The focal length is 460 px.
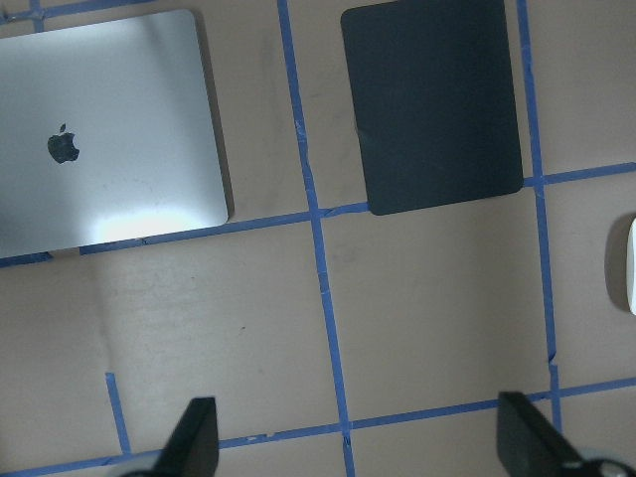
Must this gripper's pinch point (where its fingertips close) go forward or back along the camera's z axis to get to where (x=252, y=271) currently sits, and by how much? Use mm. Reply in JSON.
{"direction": "forward", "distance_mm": 331}

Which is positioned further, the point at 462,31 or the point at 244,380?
the point at 244,380

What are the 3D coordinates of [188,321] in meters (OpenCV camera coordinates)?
(-0.141, 0.089, 0.497)

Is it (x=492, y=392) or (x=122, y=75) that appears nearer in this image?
(x=122, y=75)

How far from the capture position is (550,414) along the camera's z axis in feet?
1.705

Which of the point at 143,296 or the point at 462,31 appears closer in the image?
the point at 462,31

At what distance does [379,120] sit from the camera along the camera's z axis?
0.471 m

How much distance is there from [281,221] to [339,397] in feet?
0.672

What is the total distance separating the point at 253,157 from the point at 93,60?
18.2 cm

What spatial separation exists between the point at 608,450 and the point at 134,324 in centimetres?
55.3

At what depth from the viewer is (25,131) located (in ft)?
1.517

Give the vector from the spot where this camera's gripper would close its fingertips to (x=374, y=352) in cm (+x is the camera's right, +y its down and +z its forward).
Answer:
(4.7, 6.7, 34.5)

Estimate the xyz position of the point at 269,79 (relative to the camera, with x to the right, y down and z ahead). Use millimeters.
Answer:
(-51, -160, 465)

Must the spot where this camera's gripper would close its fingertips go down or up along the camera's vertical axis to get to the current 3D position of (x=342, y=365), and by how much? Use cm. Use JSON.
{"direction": "down", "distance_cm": 8.1}

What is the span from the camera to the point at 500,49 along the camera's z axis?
46.4cm

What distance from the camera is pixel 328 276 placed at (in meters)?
0.493

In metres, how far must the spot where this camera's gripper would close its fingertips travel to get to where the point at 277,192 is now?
0.342

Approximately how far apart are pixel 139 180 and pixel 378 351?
1.015 ft

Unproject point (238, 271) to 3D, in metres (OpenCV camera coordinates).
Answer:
(-0.087, 0.035, 0.491)

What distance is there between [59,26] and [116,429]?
42.8 centimetres

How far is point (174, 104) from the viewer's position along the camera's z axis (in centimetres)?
46.1

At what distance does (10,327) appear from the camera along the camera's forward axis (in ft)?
1.622

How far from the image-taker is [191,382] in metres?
0.506

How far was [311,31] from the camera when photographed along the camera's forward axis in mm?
460

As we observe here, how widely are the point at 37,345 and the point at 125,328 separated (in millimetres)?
98
